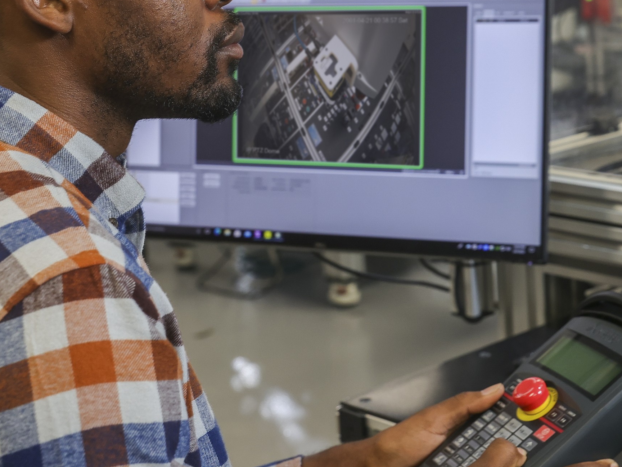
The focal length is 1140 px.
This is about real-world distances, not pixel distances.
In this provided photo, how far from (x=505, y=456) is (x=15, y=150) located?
1.53ft

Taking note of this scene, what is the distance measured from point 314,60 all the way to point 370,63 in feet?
0.27

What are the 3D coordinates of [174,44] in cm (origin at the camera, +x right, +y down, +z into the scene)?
(-11, -15, 89)

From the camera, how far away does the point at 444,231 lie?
142 cm

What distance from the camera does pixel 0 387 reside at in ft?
2.31

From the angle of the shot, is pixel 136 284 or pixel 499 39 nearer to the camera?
pixel 136 284

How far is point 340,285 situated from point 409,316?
0.23 metres

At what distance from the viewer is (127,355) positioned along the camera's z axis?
729mm

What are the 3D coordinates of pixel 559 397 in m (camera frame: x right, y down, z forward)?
(0.22, 0.15, 1.03)

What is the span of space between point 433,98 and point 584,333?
1.40 ft

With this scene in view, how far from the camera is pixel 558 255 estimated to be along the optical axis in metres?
1.48

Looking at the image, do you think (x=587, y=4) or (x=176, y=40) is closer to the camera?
(x=176, y=40)

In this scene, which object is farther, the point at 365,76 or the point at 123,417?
the point at 365,76

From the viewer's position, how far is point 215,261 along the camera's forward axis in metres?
3.93

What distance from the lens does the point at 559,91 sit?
156cm

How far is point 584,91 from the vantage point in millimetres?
1702

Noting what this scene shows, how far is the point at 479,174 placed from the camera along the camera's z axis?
138 centimetres

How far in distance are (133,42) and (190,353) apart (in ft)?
7.55

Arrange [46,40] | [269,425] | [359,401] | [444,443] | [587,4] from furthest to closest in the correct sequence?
[269,425] → [587,4] → [359,401] → [444,443] → [46,40]

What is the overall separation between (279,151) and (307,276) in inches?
86.8

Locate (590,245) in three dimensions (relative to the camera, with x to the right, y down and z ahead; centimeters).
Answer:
(35, 2, 143)

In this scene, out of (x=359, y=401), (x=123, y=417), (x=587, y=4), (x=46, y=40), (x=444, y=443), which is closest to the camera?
(x=123, y=417)

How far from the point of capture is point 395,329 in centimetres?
319
